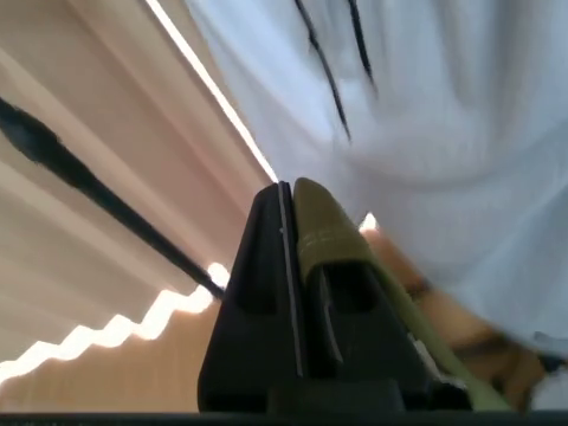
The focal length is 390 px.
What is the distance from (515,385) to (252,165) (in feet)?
2.137

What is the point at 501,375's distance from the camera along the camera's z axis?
2.523 feet

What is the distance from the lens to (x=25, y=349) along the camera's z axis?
3.527ft

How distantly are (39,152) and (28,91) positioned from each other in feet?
0.837

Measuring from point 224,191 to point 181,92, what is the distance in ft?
0.777

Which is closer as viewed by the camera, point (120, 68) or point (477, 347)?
point (120, 68)

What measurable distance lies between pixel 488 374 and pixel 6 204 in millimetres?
966

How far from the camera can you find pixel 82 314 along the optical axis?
3.215 ft

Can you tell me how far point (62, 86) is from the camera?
0.530 meters

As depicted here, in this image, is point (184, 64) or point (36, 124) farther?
point (184, 64)

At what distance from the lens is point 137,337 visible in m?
1.157

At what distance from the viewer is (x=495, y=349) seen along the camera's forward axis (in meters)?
0.795

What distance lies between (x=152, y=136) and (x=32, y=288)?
51.1cm

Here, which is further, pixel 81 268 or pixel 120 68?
pixel 81 268

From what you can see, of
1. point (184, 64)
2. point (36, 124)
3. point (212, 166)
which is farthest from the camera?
point (212, 166)

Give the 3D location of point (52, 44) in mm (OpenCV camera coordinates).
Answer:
(-307, -225, 491)

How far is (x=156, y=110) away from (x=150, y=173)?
13.3 centimetres

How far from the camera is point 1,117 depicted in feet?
1.002

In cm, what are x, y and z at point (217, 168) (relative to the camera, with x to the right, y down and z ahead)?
(-12.4, -8.3, 70.9)

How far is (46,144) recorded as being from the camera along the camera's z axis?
13.19 inches

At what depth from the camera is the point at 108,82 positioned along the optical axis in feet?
1.793

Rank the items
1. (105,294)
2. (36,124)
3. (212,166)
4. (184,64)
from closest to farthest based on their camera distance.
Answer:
(36,124)
(184,64)
(212,166)
(105,294)

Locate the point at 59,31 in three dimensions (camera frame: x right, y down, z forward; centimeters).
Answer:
(-29.2, -23.7, 48.1)
